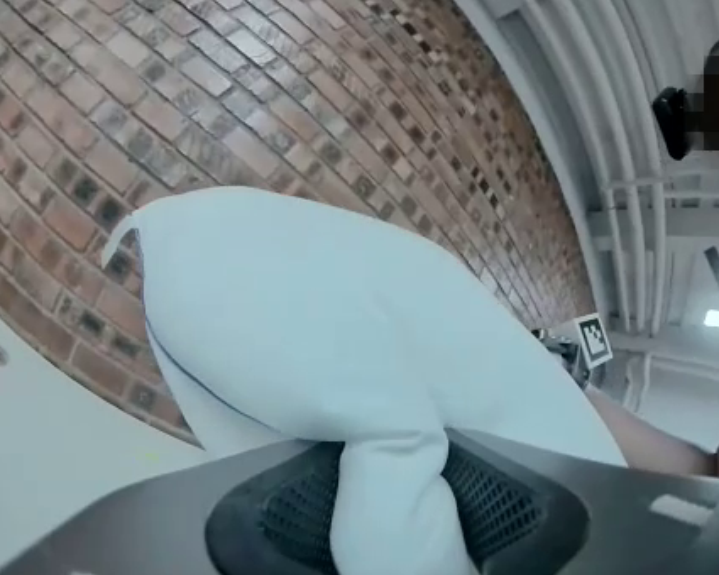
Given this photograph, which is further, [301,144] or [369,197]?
[369,197]

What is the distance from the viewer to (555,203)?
3.494 feet

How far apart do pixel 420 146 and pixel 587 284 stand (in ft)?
5.52

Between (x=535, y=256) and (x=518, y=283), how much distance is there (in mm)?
193

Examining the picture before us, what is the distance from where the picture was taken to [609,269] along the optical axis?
62.37 inches

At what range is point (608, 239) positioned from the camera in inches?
52.28

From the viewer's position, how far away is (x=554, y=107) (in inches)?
41.83

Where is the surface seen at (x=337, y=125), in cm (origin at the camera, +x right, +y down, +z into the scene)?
(-5.5, -36.1, 53.1)

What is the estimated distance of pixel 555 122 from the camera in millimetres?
1067

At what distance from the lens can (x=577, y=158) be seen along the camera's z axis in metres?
1.23

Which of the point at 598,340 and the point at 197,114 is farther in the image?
the point at 197,114

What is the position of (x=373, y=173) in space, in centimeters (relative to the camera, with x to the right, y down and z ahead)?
(2.8, -26.9, 57.9)

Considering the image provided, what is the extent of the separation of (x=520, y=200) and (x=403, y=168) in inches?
23.33

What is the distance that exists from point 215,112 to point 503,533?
64.4 centimetres

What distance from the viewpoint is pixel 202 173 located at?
0.42 meters

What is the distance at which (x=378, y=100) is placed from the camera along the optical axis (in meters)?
0.57
